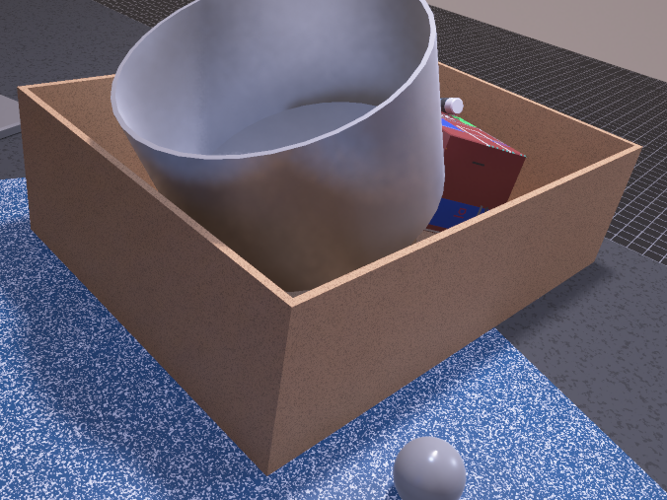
### Give me the range from the camera to the spot at pixel <585, 474>.
(A) 41 cm
(B) 65 cm
(A) 41 cm

### Give me the depth of the ball at pixel <429, 474>.
(A) 61 cm
(B) 35 cm
(B) 35 cm

### Depth to the spot at pixel <520, 177>, please.
(A) 248 cm
(B) 66 cm
(C) 128 cm
(B) 66 cm

### Checking: how far is the spot at pixel <109, 91> from the pot at pixel <288, 92>?
(A) 83 cm
(B) 14 cm
(C) 46 cm
(D) 25 cm
(B) 14 cm

### Quick one: depth of the pot at pixel <288, 92>?
(A) 29 cm
(B) 15 cm
(C) 54 cm
(D) 101 cm
(C) 54 cm

### Camera-to-spot at pixel <268, 1> range?
(A) 48 cm
(B) 87 cm
(A) 48 cm

### From the camera's point of view, is the spot at pixel <44, 152> or the spot at pixel <174, 420> farther away?
(A) the spot at pixel <44, 152>
(B) the spot at pixel <174, 420>
(A) the spot at pixel <44, 152>

### How far away does the spot at pixel <109, 91> sit from the point where this was shot?
(A) 97 cm
(B) 52 cm
(B) 52 cm

